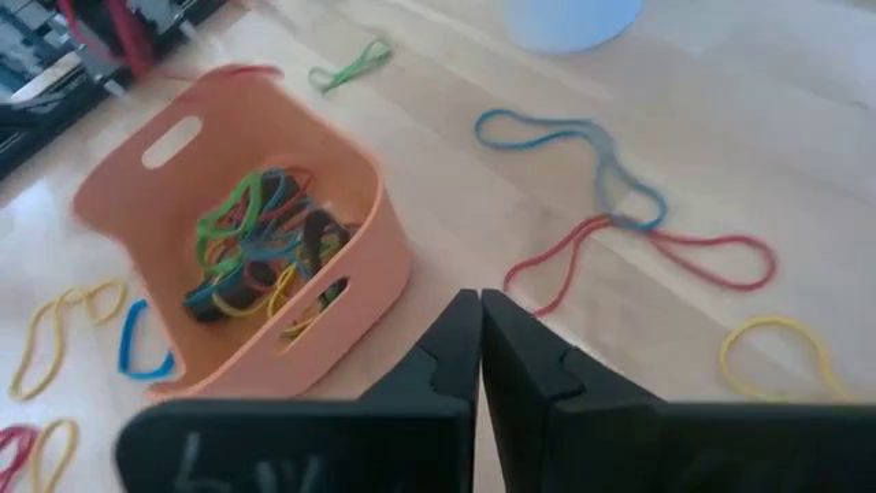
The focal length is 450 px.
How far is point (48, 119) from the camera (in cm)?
49.2
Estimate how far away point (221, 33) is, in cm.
50.4
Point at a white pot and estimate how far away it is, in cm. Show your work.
Pixel: (555, 26)
Endpoints: (508, 26), (626, 26)
Span in the image = 626 - 508 = 118 px
True span ≈ 8.7 cm
Depth = focal length * true span / span in the image = 450 * 8.7 / 118 = 33.2 cm
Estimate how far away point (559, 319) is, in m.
0.227
